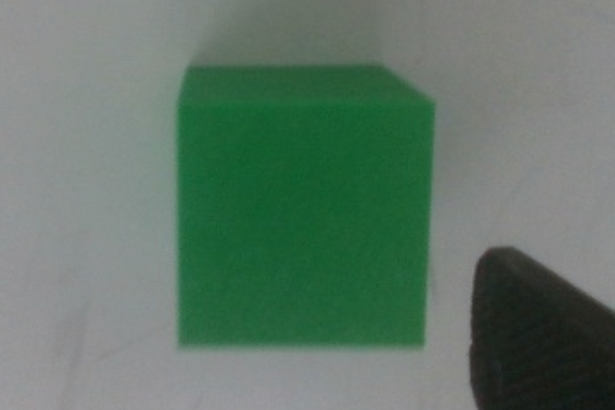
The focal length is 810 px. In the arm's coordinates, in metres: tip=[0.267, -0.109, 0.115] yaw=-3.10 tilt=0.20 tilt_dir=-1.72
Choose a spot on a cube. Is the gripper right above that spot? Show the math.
Cube: pixel (302, 205)
Spot straight below the gripper: (220, 244)
Error right in the image ≈ 0.016 m
Error up in the image ≈ 0.007 m
Image right, in the arm's axes = (cos(yaw), sin(yaw)) = (cos(-3.10), sin(-3.10)) = (-0.999, -0.042)
Image up, in the arm's axes = (-sin(yaw), cos(yaw)) = (0.042, -0.999)
Move = error right × image right + error up × image up = 0.016 × (-0.999, -0.042) + 0.007 × (0.042, -0.999) = (-0.016, -0.008) m
New position = tip + move = (0.267, -0.109) + (-0.016, -0.008) = (0.251, -0.117) m
Distance to move = √((-0.016)² + (-0.008)²) = 0.018 m
Lined up (within 0.02 m)? 0.018 < 0.02, so yes
